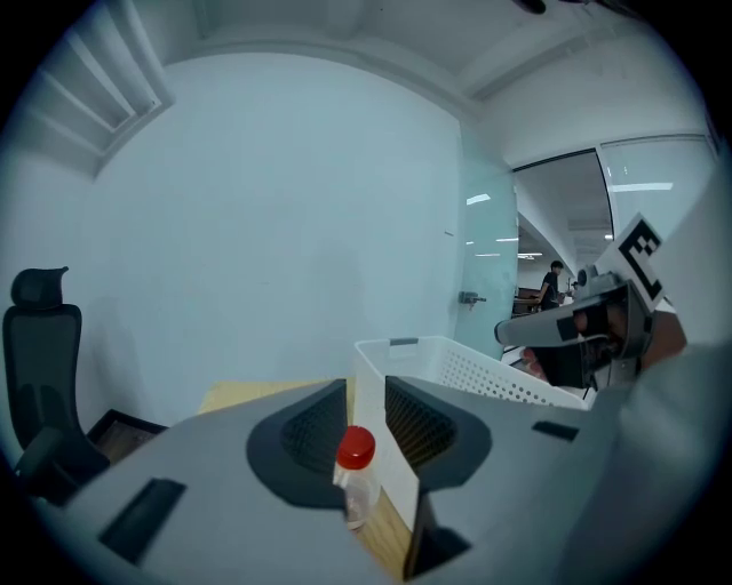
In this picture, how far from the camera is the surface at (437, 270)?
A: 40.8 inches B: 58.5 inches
A
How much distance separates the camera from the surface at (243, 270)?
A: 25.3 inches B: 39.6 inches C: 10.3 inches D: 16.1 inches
A
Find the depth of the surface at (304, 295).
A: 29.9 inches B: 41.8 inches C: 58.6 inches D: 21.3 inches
A
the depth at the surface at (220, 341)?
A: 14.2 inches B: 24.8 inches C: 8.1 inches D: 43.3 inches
B
